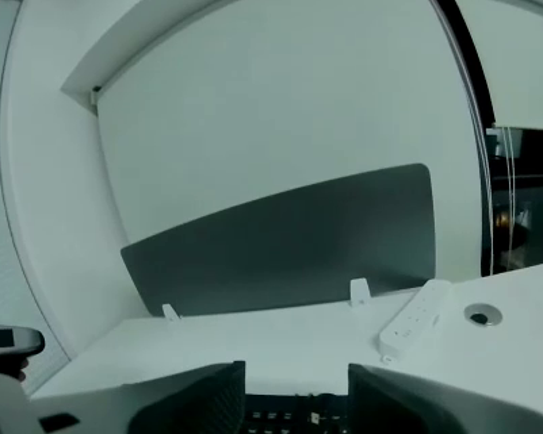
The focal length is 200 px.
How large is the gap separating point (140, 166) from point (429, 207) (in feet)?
2.847

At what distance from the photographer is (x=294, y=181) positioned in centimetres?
55.6

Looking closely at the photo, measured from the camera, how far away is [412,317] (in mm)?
238

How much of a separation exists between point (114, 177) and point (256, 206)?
724 mm

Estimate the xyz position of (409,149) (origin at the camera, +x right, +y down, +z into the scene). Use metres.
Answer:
(0.343, -0.188, 0.460)

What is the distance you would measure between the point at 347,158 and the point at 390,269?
302 millimetres

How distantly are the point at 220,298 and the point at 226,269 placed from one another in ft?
0.290

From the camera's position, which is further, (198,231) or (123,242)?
(123,242)

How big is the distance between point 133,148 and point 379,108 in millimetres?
808

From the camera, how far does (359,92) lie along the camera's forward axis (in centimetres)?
48.0

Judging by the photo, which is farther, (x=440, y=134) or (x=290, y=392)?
(x=440, y=134)

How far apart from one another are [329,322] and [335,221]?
19.2 centimetres

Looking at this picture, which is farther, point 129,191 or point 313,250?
point 129,191

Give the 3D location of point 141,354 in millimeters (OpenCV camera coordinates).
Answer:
(-338, 324, 397)

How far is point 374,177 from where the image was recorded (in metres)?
0.328

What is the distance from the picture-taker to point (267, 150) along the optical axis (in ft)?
1.860

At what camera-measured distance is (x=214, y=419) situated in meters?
0.054

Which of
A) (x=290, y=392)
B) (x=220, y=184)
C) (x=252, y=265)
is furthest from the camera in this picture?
(x=220, y=184)

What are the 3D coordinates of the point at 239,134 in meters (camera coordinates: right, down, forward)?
(-0.093, -0.235, 0.584)

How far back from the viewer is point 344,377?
8.13 inches

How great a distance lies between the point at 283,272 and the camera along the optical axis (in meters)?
0.409

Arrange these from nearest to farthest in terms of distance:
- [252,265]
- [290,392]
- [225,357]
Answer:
[290,392], [225,357], [252,265]

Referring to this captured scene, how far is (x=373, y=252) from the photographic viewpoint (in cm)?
34.7
